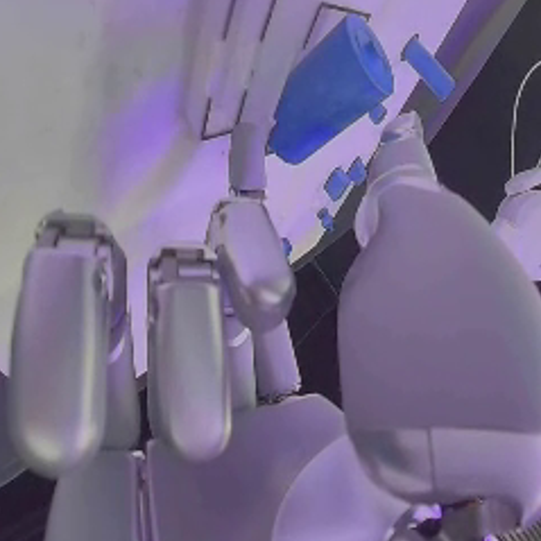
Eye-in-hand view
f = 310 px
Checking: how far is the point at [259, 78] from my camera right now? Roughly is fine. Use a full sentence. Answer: From where the picture was taken, the point at [259, 78] is about 11cm away.
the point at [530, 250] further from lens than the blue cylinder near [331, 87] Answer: yes
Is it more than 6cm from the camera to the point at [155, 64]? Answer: yes
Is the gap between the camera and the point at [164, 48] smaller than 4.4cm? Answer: no
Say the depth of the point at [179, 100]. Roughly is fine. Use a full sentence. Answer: Seen from the camera, the point at [179, 100] lies at a depth of 11cm.
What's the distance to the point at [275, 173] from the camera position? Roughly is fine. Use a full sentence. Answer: From the viewpoint of this photo, the point at [275, 173] is 21cm away.
